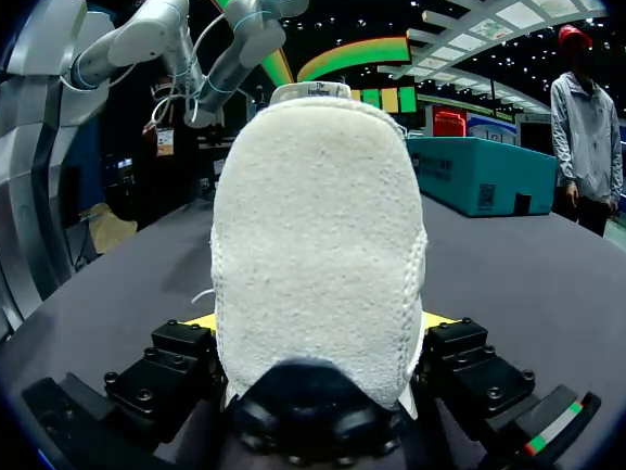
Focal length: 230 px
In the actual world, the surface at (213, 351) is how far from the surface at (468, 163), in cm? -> 42.8
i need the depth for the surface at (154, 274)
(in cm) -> 21.3
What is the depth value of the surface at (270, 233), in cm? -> 5.6
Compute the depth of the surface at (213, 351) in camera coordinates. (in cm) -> 7.7
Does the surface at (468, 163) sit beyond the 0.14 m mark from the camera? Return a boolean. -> True
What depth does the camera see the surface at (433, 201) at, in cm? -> 45.0
